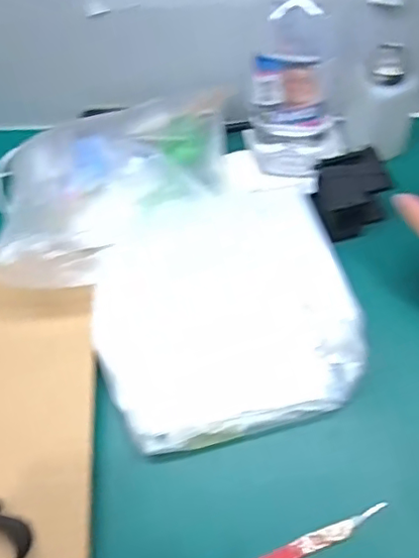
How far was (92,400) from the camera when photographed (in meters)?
0.518

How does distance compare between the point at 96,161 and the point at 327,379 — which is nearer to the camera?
the point at 327,379

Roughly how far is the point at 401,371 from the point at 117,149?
348 millimetres

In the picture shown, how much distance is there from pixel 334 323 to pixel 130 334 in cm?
19.4

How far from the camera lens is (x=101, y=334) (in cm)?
54.1

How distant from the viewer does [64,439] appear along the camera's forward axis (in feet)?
1.654

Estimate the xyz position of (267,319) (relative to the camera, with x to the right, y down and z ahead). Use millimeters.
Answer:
(57, 40, 560)

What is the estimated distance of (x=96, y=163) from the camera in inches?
22.57

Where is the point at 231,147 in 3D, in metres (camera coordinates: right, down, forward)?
(0.026, -0.151, 0.678)

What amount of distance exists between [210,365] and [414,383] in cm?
19.2

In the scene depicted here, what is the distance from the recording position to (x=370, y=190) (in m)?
0.572

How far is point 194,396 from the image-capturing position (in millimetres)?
526

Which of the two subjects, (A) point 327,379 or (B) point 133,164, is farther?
(B) point 133,164

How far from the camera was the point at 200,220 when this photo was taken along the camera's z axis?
2.036 ft

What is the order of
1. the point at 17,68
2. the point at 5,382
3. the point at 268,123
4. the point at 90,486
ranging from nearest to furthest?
the point at 90,486 → the point at 5,382 → the point at 268,123 → the point at 17,68

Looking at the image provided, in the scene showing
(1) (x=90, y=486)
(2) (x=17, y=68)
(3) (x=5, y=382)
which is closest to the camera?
(1) (x=90, y=486)

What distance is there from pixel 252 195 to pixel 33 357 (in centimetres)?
28.3

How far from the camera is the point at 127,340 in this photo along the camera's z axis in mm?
543

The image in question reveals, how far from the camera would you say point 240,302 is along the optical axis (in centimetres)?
57.4

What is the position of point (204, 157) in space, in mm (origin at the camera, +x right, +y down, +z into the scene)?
(-5, -122, 593)

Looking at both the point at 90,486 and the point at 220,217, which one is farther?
the point at 220,217

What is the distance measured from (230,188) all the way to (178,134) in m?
0.079

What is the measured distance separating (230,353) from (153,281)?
10.8 cm
